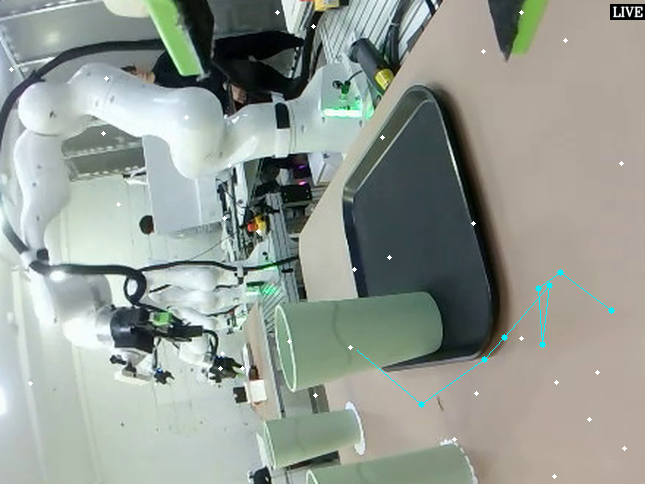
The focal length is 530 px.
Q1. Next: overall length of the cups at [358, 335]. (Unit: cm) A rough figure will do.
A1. 17

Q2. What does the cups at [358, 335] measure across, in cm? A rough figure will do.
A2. 7

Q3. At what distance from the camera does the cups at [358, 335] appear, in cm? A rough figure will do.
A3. 49

